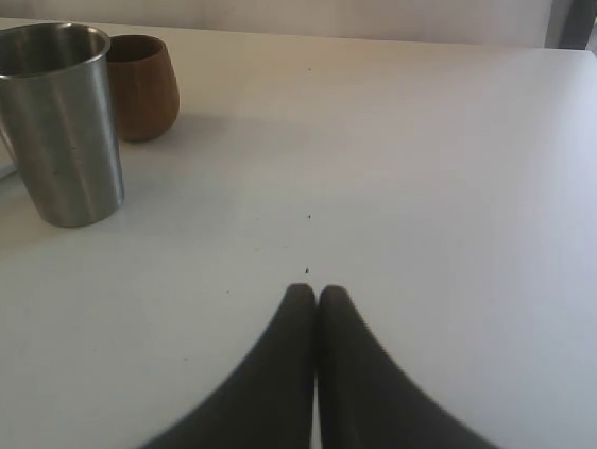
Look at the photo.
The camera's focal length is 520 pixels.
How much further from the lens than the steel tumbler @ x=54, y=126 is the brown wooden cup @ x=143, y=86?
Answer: That's about 4.3 in.
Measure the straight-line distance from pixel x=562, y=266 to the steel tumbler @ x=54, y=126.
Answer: Around 13.0 in.
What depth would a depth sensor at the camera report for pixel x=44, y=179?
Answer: It's about 13.3 in away.
